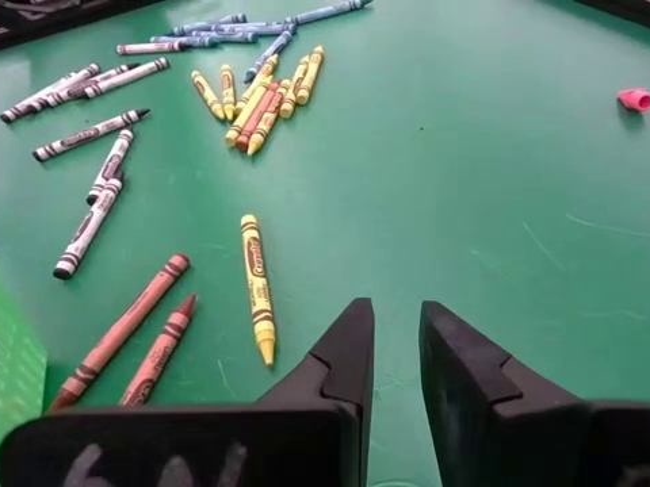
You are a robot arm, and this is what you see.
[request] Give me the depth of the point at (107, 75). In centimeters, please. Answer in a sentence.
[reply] Looking through the camera, the point at (107, 75) is about 45 cm away.
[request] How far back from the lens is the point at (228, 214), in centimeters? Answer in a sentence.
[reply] Measured from the camera, the point at (228, 214) is 27 cm away.
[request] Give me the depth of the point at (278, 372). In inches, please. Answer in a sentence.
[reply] From where the picture was taken, the point at (278, 372) is about 8 in away.
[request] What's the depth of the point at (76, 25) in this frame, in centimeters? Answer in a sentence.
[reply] In camera coordinates, the point at (76, 25) has a depth of 61 cm.
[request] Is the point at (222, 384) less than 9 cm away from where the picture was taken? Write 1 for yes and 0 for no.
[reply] 0
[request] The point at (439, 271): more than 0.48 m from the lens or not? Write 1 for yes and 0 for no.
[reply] 0
